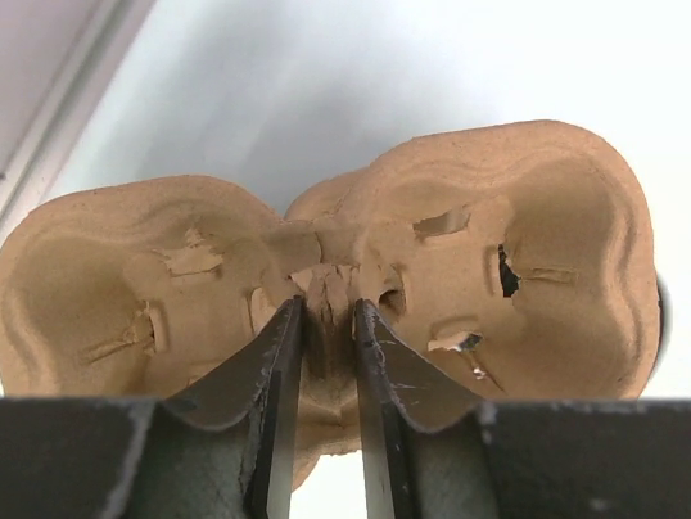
From this vantage point, how far off is pixel <403, 220>?
[a] 18 cm
[b] 11 cm

a

Which is further off, pixel <403, 120> or pixel <452, 206>?
[a] pixel <452, 206>
[b] pixel <403, 120>

b

I want to know how far pixel <385, 82> is from the camera.
[a] 7 cm
[b] 32 cm
[c] 68 cm
[d] 15 cm

b

In terms of distance to the camera, which is greater: pixel <644, 98> or pixel <203, 131>?
[a] pixel <644, 98>
[b] pixel <203, 131>

a

How far away from the viewer does pixel <222, 212> sit?
[a] 21 cm
[b] 47 cm
[c] 32 cm
[d] 14 cm

d

